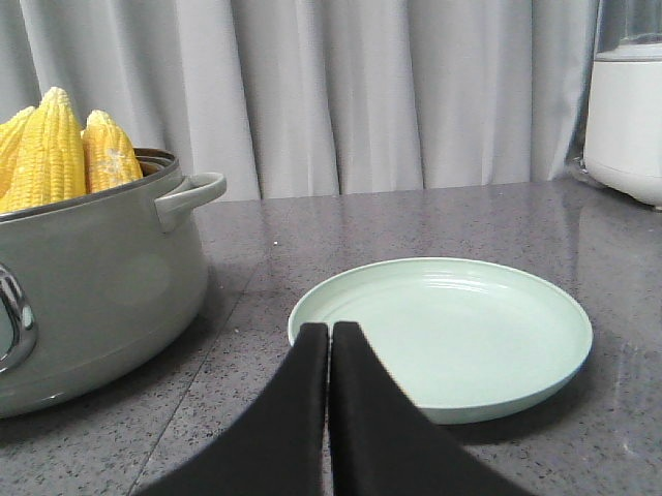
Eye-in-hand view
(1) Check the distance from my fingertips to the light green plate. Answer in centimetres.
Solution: 26.1
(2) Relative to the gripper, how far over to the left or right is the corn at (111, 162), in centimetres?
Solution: 17.3 to the left
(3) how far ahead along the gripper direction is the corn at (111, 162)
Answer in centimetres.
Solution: 30.8
